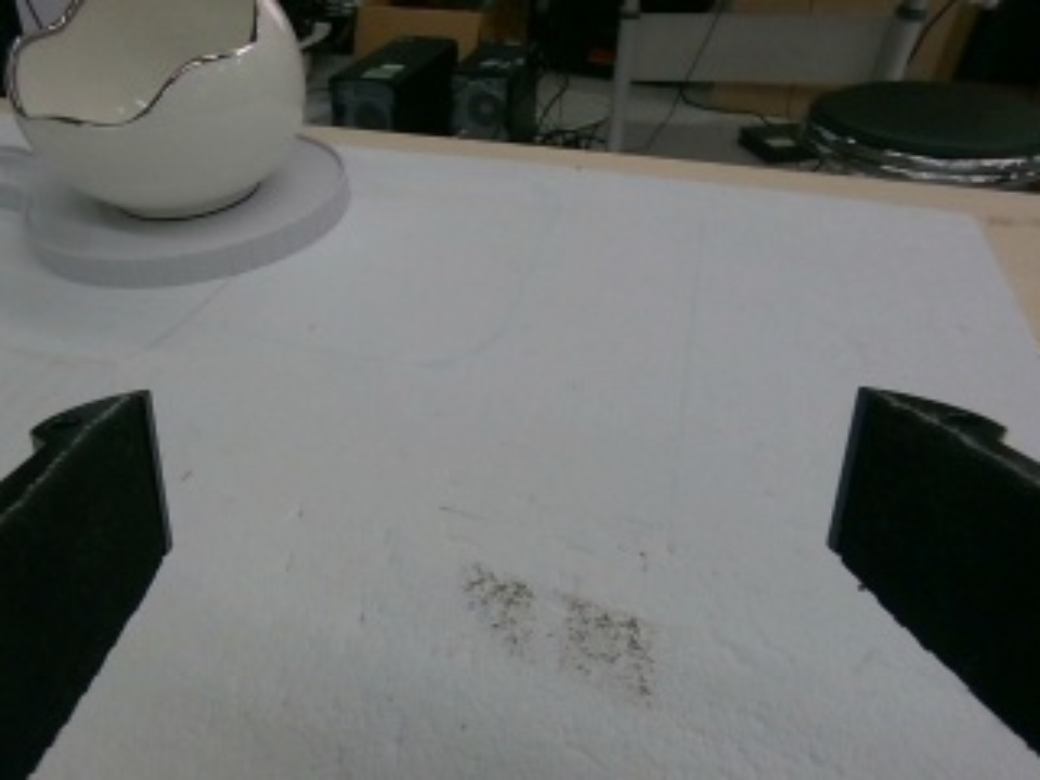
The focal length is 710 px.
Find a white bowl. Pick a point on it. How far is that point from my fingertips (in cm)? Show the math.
Where the fingertips would meet: at (477, 430), depth: about 11.2 cm
White bowl: at (177, 105), depth: about 28.8 cm
Ahead = object depth - fingertip depth = 28.8 - 11.2 = 17.6 cm
Right of the fingertips: about -10.9 cm
Down from the fingertips: about -12.3 cm
Straight-line distance = sqrt(ahead^2 + right^2 + down^2) = sqrt(17.6^2 + (-10.9)^2 + (-12.3)^2) = 24.1 cm
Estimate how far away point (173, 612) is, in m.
0.189
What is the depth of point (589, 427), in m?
0.238
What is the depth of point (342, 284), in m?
0.317
